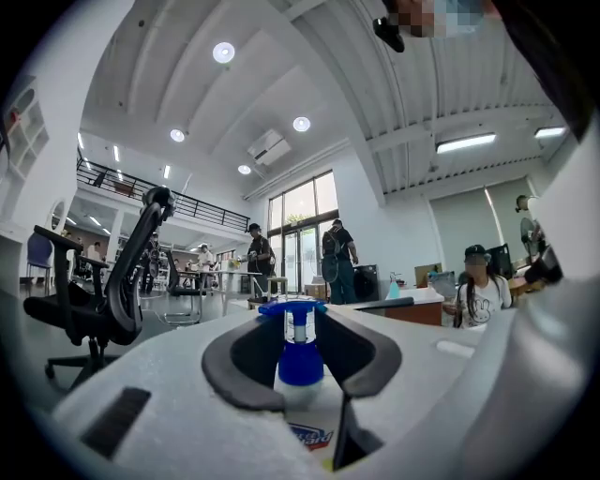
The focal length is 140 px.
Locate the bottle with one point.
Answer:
[304, 412]

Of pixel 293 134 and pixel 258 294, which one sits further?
pixel 293 134

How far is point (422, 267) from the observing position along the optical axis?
103.13 inches

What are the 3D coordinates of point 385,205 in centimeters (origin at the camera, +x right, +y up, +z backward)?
(229.6, 82.7, -341.4)

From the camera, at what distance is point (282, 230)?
5.800m

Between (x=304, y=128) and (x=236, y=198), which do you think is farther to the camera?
(x=236, y=198)

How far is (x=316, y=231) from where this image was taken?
4.837 meters

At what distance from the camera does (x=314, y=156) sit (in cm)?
466.2

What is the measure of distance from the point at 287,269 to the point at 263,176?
4303 millimetres

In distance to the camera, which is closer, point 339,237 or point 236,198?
point 339,237

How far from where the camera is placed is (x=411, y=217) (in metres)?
2.987

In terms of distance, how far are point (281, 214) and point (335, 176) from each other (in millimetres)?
2778

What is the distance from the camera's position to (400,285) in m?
2.533

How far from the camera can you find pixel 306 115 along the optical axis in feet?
12.861

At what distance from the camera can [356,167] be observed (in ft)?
13.565

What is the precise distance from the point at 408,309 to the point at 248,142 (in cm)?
648.2

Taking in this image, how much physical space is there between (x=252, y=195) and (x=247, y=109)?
390.0 cm

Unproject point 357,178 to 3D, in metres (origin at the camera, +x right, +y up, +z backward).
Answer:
(1.796, 1.812, -4.057)
